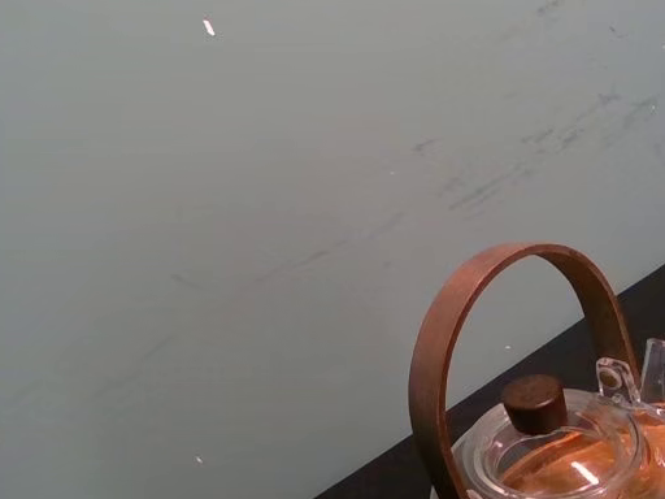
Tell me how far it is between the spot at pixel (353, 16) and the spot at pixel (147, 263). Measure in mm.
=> 237 millimeters
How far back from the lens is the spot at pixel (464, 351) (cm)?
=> 43.9 centimeters
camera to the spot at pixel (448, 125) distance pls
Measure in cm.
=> 42.0 centimeters
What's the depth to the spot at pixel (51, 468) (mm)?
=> 373 millimeters
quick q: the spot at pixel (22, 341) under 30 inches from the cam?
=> yes
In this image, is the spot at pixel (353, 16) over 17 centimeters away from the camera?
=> yes
